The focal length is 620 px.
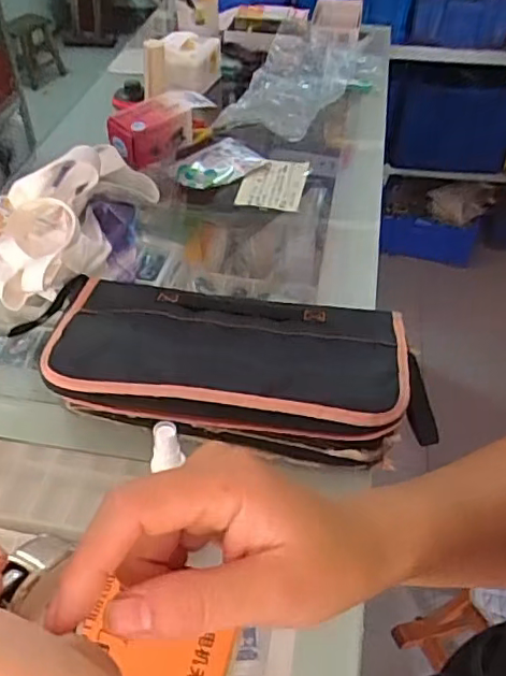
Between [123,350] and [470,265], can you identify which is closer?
[123,350]

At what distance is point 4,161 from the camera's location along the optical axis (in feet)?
7.30

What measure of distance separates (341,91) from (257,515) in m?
1.00

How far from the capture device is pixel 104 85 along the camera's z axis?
1099mm

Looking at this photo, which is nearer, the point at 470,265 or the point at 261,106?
the point at 261,106

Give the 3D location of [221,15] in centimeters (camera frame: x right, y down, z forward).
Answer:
(-6.1, -63.3, 126.3)

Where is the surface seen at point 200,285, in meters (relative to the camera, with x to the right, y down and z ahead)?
(-0.075, -0.074, 0.885)

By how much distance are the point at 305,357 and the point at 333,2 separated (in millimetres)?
1009

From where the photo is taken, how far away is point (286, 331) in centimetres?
58.2

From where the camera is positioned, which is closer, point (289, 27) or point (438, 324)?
point (289, 27)

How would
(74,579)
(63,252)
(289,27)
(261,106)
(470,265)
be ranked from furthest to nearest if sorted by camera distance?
(470,265) > (289,27) > (261,106) > (63,252) > (74,579)

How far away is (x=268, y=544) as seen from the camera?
0.20 m

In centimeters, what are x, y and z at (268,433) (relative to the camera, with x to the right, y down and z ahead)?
(1.3, 8.1, 52.0)

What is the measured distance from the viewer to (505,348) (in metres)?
1.99

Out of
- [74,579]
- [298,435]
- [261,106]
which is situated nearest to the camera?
[74,579]

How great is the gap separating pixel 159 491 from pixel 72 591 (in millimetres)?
37

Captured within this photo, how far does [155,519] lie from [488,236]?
210.4cm

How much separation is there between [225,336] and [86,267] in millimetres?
196

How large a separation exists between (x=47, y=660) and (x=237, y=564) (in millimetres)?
62

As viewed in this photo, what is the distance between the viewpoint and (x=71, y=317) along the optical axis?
581 mm

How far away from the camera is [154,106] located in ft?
2.96

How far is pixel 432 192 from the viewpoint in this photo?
204.7 cm

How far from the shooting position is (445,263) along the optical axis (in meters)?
2.11
